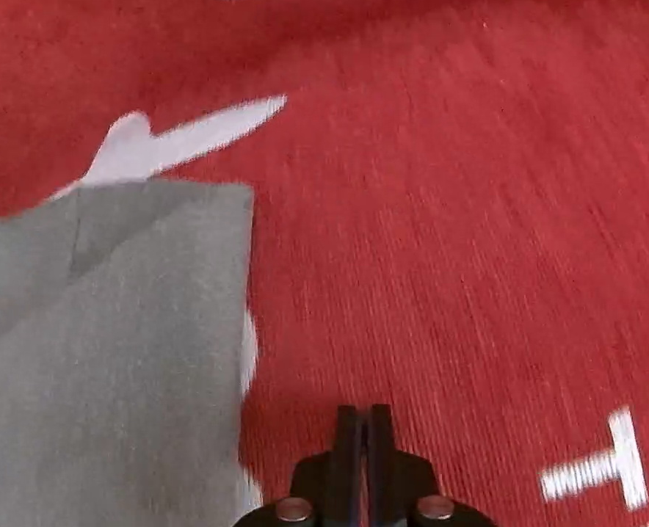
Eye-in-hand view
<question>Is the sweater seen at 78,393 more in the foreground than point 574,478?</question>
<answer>No</answer>
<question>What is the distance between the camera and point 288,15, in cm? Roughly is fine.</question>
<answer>19</answer>
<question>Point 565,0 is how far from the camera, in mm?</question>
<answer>186</answer>
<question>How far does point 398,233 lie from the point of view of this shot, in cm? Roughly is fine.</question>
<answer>16</answer>
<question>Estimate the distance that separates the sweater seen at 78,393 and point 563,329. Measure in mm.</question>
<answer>185</answer>
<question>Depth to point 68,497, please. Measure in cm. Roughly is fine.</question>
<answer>15</answer>
